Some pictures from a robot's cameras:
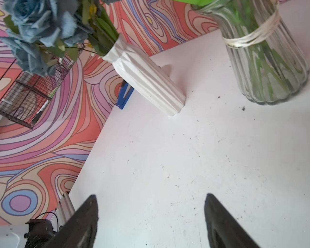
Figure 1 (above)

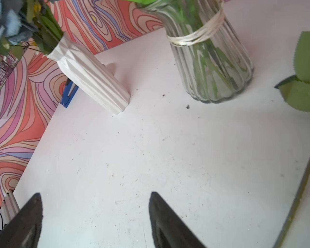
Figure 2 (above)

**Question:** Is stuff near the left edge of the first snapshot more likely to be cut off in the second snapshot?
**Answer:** Yes.

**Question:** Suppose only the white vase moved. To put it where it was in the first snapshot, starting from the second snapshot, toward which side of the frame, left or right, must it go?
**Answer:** Right.

